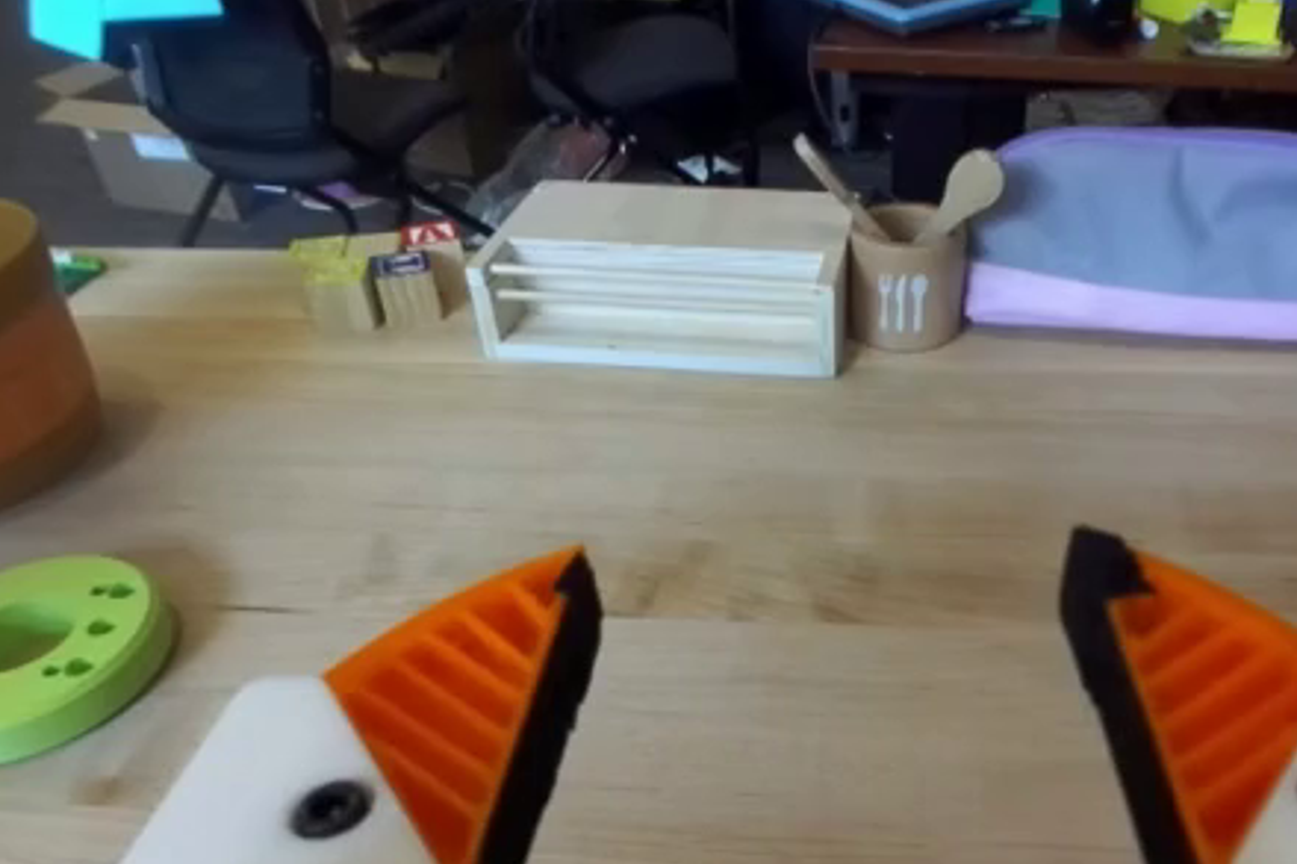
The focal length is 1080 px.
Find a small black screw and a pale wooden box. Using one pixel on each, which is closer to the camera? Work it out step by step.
Small black screw: pixel (334, 806), depth ≈ 12.1 cm
Pale wooden box: pixel (635, 275), depth ≈ 56.1 cm
Depths: 12.1 < 56.1
Closer: small black screw
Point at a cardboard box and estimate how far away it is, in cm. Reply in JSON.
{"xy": [151, 172], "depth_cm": 261.4}
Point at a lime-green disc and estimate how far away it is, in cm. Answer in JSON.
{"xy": [33, 653], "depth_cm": 40.0}
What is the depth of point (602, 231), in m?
0.57
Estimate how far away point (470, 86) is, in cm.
257.5
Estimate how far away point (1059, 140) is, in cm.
53.6
